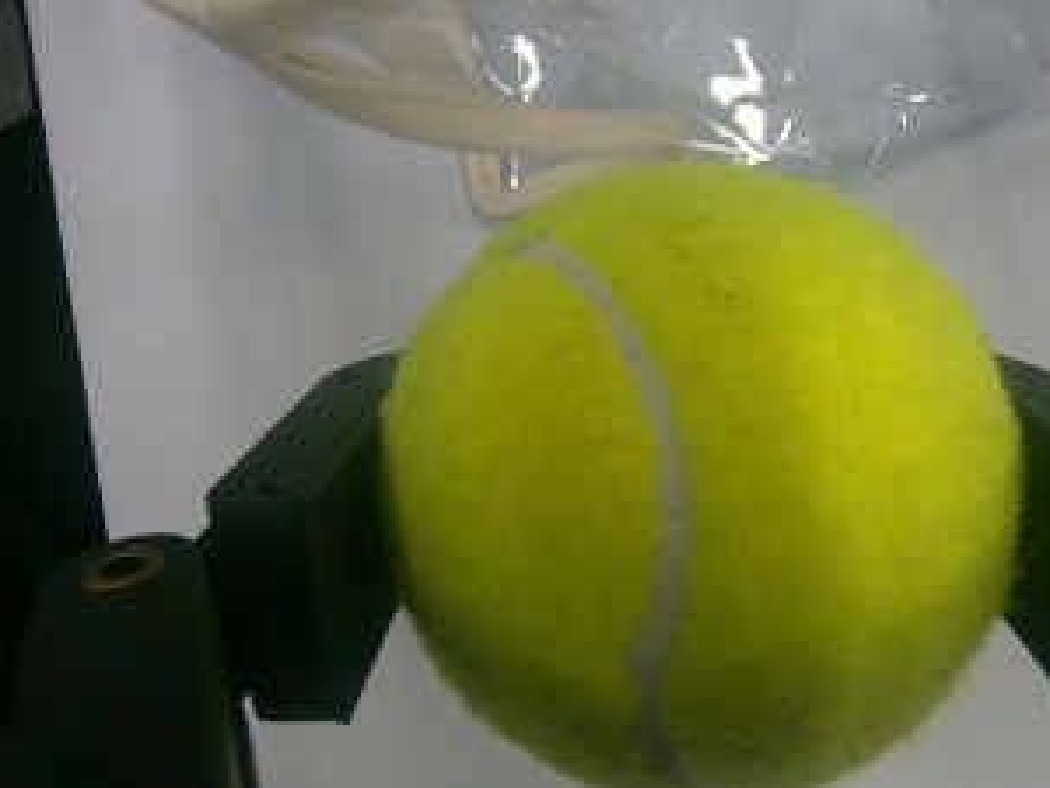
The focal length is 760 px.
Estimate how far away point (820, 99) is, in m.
0.249
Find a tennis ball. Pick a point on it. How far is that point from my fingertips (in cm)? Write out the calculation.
Where the fingertips would meet: pixel (685, 460), depth ~ 11.2 cm
Tennis ball: pixel (701, 429), depth ~ 6.6 cm
Forward = object depth - fingertip depth = 6.6 - 11.2 = -4.6 cm
Right of the fingertips ~ -0.2 cm
Down from the fingertips ~ -0.5 cm
Straight-line distance = sqrt(forward**2 + right**2 + down**2) = sqrt((-4.6)**2 + (-0.2)**2 + (-0.5)**2) = 4.6 cm
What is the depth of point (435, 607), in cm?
7.6
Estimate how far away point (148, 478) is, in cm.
24.1
